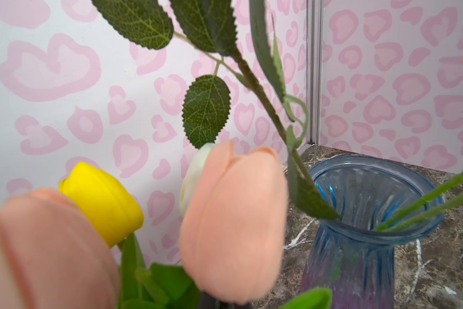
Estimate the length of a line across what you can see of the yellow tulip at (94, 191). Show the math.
True size ≈ 4.0 cm
Edge pixels: (74, 168), (130, 232)
Size in pixels = sqrt((130 - 74)^2 + (232 - 168)^2) = 85 px
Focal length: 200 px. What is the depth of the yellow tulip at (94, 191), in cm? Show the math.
Depth = focal length * true size / size in pixels = 200 * 4.0 / 85 = 9.4 cm
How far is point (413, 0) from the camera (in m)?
0.422
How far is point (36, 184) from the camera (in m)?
0.258
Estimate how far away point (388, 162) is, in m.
0.194
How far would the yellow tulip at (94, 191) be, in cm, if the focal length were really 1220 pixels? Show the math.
Depth = focal length * true size / size in pixels = 1220 * 4.0 / 85 = 57.4 cm
